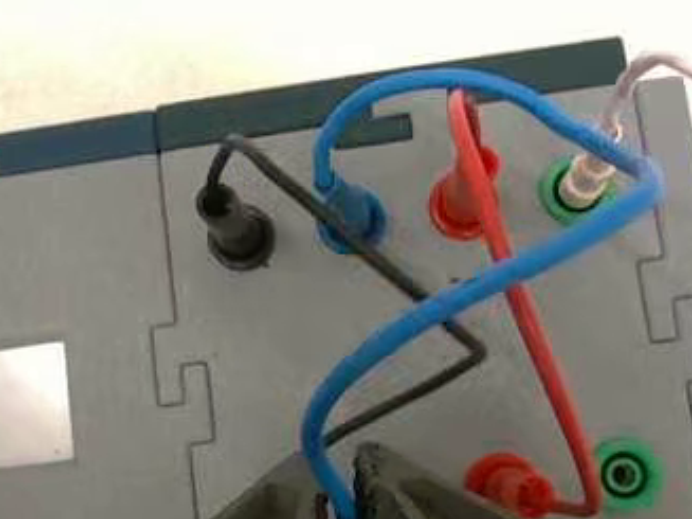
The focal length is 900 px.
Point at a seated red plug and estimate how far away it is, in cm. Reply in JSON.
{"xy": [508, 484], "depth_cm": 17.4}
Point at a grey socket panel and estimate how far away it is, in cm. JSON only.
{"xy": [244, 386], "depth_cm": 18.6}
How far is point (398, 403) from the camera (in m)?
0.182
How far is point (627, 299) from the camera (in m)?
0.180
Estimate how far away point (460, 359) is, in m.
0.182
